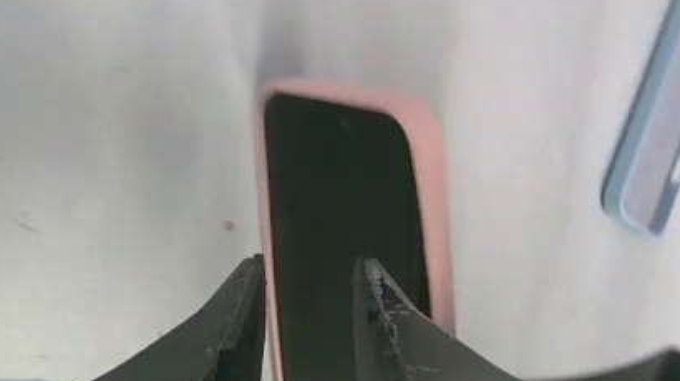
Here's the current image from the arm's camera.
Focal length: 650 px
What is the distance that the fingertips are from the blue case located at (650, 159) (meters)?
0.346 m

